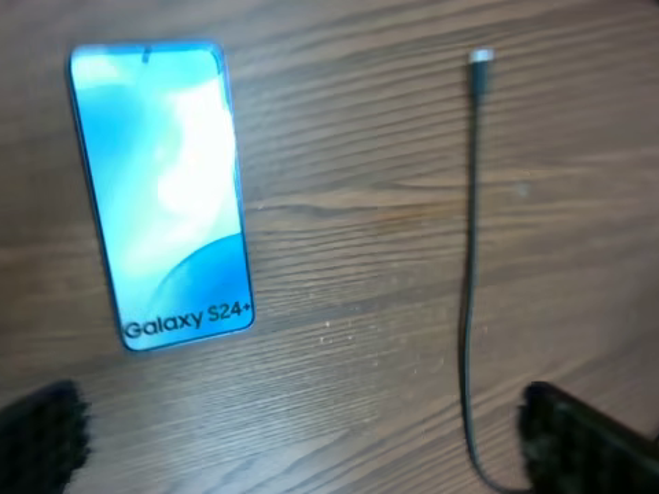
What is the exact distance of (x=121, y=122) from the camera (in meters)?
0.218

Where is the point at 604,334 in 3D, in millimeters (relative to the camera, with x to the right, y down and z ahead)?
(234, 75, 400)

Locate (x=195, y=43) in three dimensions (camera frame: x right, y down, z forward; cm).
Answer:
(-7.2, -10.9, 23.3)

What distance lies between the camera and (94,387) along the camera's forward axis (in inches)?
9.49

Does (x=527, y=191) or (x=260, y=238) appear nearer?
(x=260, y=238)

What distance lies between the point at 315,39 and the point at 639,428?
0.458 metres

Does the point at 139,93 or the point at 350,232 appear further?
the point at 350,232

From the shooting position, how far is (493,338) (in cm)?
35.1

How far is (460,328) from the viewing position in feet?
1.106

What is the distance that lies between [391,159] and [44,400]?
0.801ft

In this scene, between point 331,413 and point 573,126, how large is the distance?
274 mm

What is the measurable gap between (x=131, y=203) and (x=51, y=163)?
4.4 centimetres

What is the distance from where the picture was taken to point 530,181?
339mm

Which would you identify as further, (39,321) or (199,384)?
(199,384)

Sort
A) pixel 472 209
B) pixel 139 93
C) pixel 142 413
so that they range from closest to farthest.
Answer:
pixel 139 93
pixel 142 413
pixel 472 209

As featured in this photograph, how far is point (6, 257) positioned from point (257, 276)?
0.439ft

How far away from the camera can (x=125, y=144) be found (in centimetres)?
22.0

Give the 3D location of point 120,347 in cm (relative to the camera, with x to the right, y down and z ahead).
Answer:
(-11.9, 5.7, 24.3)

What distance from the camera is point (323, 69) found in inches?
10.36

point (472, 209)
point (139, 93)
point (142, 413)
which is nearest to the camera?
point (139, 93)

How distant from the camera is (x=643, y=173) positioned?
15.13 inches

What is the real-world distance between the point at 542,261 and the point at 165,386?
0.946ft

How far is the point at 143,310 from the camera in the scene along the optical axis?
23.8 centimetres
